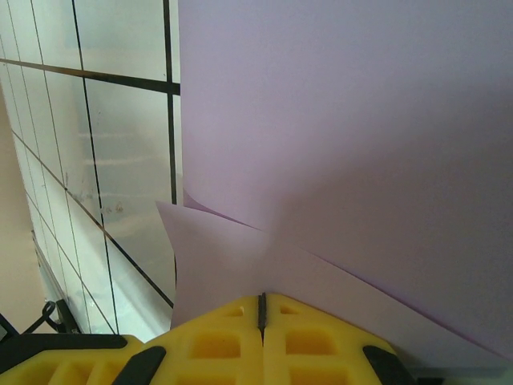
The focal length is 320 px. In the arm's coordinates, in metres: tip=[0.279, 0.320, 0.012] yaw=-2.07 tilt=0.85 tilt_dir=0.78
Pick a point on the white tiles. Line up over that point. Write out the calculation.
White tiles: pixel (128, 160)
Going straight down, the gripper lands at: (271, 308)
Offset right in the picture ≈ -0.098 m
Offset up in the picture ≈ 0.037 m
Picture right, in the arm's axes = (cos(yaw), sin(yaw)) = (cos(-2.07), sin(-2.07)) = (-0.479, -0.878)
Picture up, in the arm's axes = (-sin(yaw), cos(yaw)) = (0.878, -0.479)
Move = offset right · picture right + offset up · picture up = -0.098 · (-0.479, -0.878) + 0.037 · (0.878, -0.479) = (0.079, 0.068) m
Goal = tip + move = (0.279, 0.320) + (0.079, 0.068) = (0.358, 0.388) m
Length of the move = √(0.079² + 0.068²) = 0.104 m
Lined up already (within 0.02 m)? 0.104 ≥ 0.02, so no
